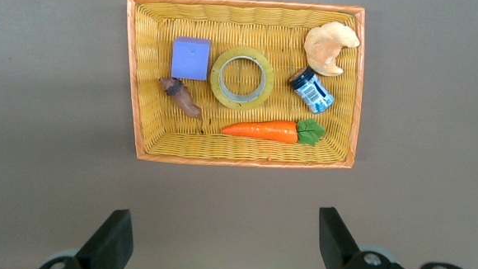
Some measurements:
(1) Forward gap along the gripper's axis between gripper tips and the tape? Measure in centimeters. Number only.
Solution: 40.4
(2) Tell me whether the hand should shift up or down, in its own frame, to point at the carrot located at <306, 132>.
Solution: down
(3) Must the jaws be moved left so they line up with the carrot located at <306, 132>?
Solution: no
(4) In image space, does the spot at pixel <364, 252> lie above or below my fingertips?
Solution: below
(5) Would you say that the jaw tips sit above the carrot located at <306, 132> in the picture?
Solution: no
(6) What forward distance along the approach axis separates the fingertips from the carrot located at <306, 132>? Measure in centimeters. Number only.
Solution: 40.9
